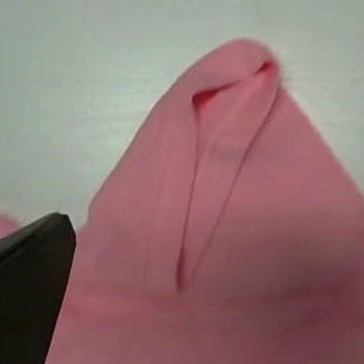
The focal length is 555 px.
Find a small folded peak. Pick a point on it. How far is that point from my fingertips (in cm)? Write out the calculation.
Where the fingertips would meet: at (219, 228), depth ≈ 14.9 cm
Small folded peak: at (229, 137), depth ≈ 31.7 cm
Ahead = object depth − fingertip depth = 31.7 − 14.9 = 16.8 cm
Right of the fingertips ≈ -0.2 cm
Down from the fingertips ≈ -3.3 cm
Distance = √(ahead² + right² + down²) = √(16.8² + (-0.2)² + (-3.3)²) = 17.1 cm
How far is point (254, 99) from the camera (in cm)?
31.6
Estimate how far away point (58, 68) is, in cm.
32.3
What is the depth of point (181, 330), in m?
0.316
